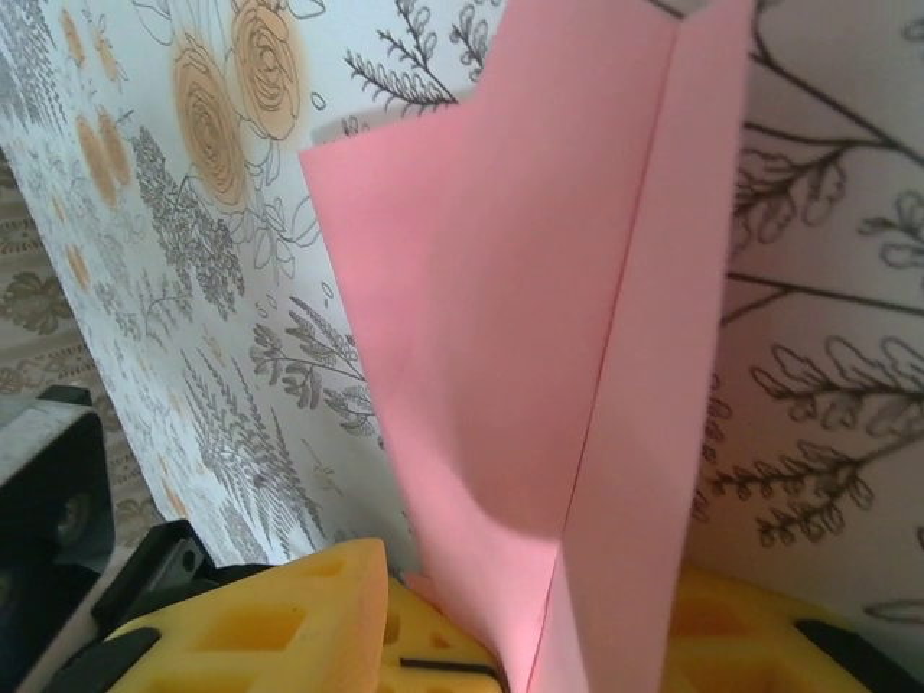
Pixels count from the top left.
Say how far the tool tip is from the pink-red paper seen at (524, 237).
5.4 centimeters in a straight line.
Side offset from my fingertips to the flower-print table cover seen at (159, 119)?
It comes to 9.4 centimeters to the left.
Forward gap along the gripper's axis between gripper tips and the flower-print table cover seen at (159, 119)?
Roughly 11.5 centimeters ahead of the tips.
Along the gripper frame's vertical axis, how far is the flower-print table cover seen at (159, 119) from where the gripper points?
You need 6.2 centimeters up.
